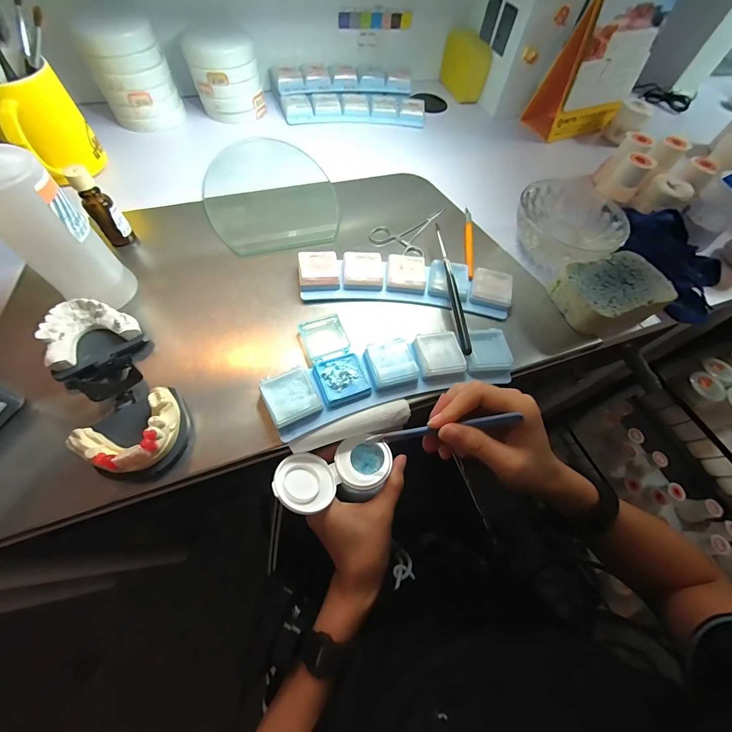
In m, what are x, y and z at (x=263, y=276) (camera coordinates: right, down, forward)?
(-0.110, -0.097, 0.344)

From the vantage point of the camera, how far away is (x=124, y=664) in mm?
853

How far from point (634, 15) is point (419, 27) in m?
0.308

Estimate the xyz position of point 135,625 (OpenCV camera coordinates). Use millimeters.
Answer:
(-635, 715, 876)

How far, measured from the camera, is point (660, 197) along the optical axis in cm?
41.0

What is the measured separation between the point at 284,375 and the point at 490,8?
0.668 m

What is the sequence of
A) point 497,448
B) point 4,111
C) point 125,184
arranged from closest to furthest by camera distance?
point 497,448, point 4,111, point 125,184

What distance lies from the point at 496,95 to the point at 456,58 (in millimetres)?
112

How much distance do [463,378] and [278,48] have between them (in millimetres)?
602

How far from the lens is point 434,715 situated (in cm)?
18.3

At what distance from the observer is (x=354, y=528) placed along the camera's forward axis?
0.261 meters

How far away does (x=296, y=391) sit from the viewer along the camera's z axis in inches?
10.52

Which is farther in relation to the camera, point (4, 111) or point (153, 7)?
point (153, 7)

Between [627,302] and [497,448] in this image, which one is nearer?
[497,448]

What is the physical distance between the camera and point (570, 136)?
553 millimetres

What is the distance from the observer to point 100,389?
0.249m

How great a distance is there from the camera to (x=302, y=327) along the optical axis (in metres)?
0.306

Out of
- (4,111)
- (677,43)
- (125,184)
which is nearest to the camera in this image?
(4,111)

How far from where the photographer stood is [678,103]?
2.037 feet

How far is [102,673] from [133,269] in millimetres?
1108

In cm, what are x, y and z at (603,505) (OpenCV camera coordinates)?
(20.2, 11.8, 27.0)

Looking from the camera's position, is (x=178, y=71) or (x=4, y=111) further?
(x=178, y=71)

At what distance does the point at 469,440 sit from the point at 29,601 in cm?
100.5
